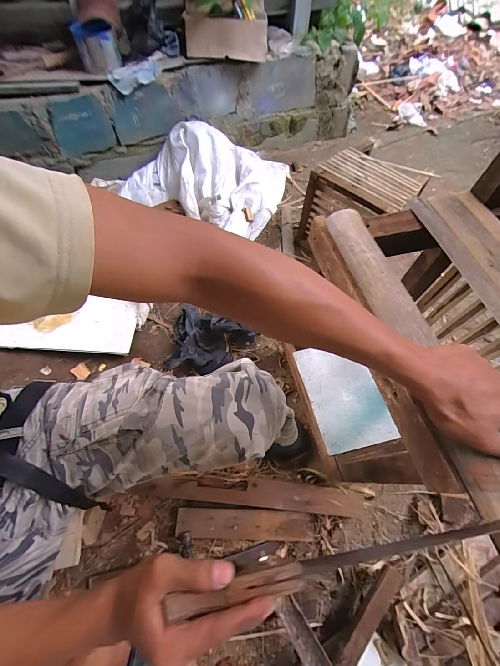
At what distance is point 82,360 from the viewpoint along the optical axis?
3.232 feet

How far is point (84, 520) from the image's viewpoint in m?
0.560

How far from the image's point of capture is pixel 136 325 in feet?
3.270

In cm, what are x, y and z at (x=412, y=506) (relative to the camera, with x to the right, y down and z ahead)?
(40.9, 43.6, 73.0)

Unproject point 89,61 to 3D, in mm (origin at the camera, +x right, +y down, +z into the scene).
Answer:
(-600, -1014, 1083)

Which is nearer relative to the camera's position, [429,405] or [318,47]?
[429,405]

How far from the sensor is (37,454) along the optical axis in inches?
15.82

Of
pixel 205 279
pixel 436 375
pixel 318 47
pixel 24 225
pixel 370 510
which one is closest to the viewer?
pixel 24 225

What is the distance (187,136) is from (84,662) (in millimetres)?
1542

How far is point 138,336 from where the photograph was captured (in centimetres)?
100.2

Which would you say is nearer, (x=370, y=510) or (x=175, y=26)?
(x=370, y=510)

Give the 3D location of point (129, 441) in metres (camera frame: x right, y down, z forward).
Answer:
(-0.161, 0.145, 0.386)

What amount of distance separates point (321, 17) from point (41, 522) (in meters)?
2.158

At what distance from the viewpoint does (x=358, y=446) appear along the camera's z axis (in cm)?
72.1

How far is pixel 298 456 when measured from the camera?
81.1 centimetres

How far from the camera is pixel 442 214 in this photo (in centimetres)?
47.0

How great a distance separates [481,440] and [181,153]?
1402 millimetres

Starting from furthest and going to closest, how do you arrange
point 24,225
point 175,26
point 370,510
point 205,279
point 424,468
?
point 175,26
point 370,510
point 424,468
point 205,279
point 24,225

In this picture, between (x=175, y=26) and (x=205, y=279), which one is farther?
(x=175, y=26)

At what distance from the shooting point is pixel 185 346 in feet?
3.012

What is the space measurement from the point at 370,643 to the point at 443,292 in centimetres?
77.1

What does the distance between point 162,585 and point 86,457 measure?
9.33 inches

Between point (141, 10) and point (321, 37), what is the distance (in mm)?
790
